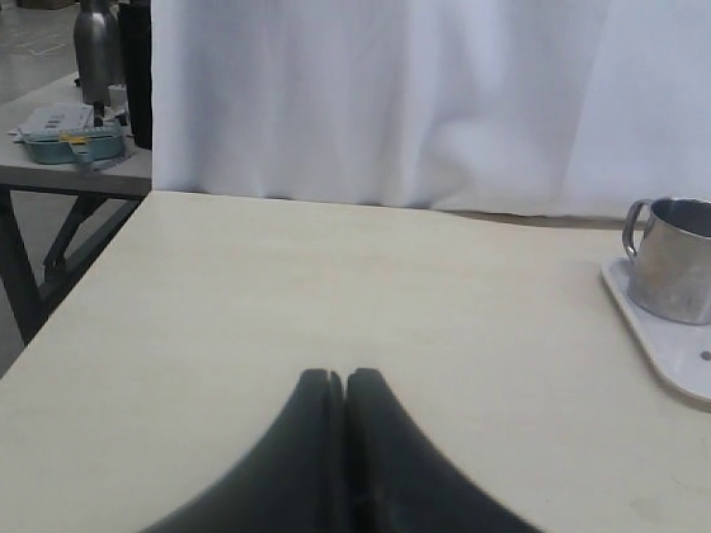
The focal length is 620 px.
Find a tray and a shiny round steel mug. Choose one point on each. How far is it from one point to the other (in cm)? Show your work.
Tray: at (709, 362), depth ≈ 49.1 cm
Shiny round steel mug: at (688, 259), depth ≈ 49.5 cm
Gap in the image plane ≈ 8.1 cm
Depth gap = 49.5 - 49.1 = 0.4 cm
Total distance = √(gap in the image plane² + depth gap²) = √(8.1² + 0.4²) = 8.1 cm
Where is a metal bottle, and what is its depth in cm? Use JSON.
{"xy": [95, 41], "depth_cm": 100.2}
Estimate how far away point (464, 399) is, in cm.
43.9
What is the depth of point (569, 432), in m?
0.416
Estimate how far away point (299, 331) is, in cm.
50.0
